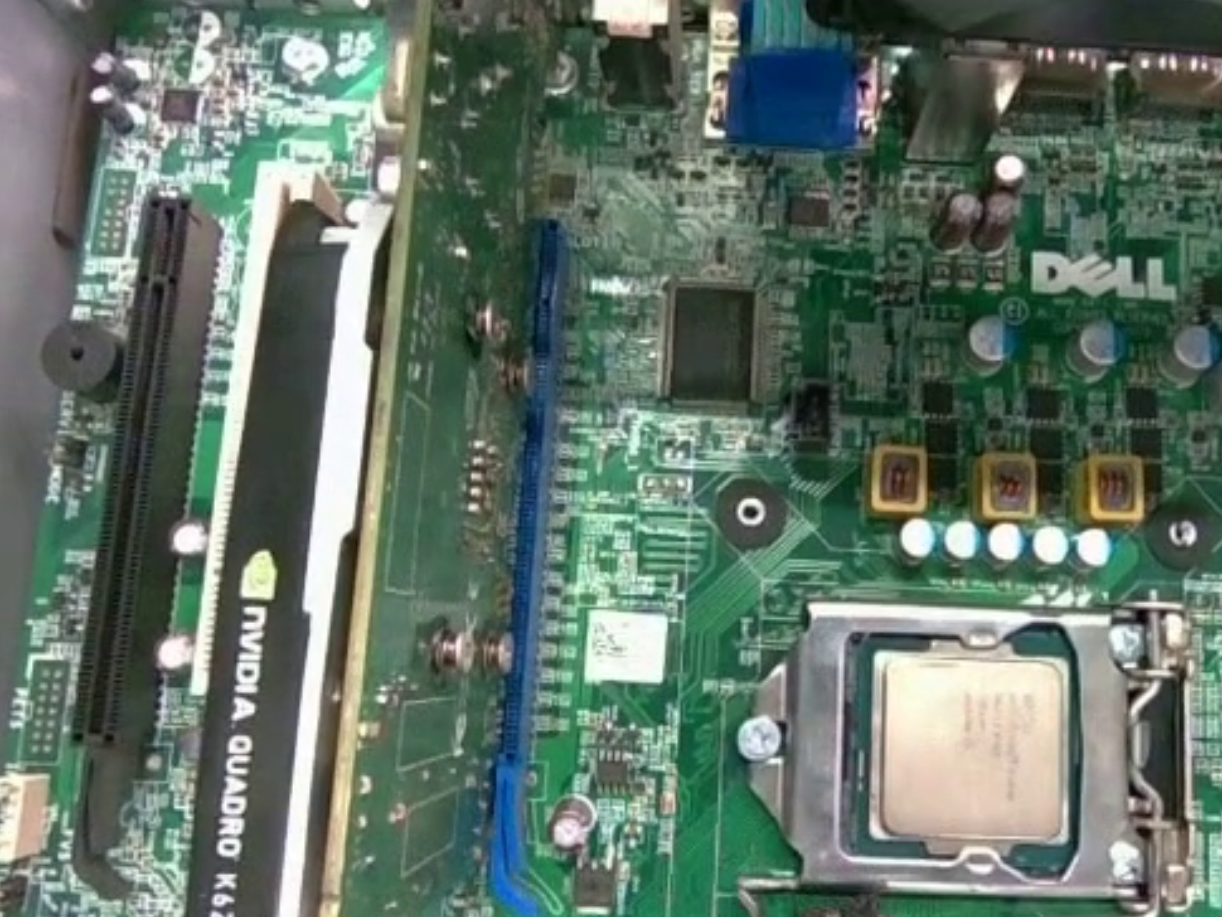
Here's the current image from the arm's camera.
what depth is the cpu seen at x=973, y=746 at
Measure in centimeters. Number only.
16.2
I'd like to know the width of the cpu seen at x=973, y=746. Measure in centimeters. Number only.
3.2
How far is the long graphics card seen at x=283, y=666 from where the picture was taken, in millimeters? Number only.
95
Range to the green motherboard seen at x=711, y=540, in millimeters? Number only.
170
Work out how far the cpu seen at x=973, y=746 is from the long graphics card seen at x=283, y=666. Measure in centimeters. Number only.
10.7
